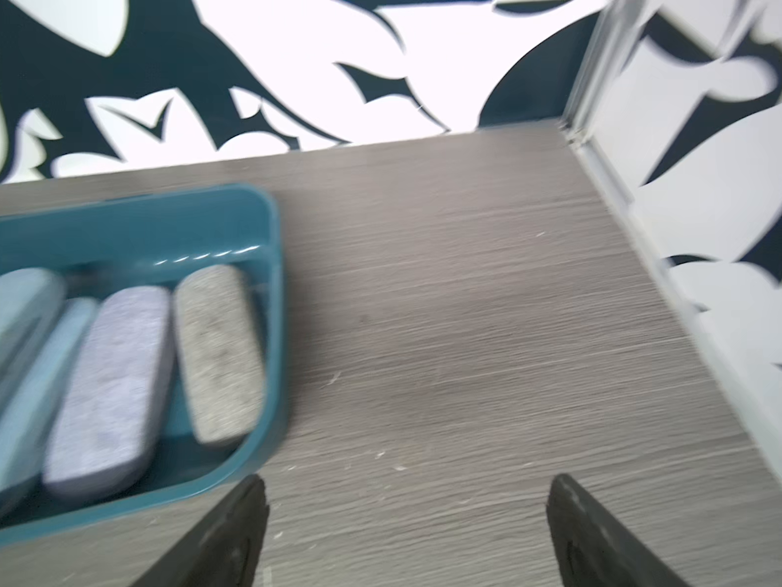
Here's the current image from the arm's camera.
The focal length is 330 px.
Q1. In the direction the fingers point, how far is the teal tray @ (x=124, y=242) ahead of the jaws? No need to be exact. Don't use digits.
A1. ten inches

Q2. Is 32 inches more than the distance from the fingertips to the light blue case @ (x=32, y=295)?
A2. yes

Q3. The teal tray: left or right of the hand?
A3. left

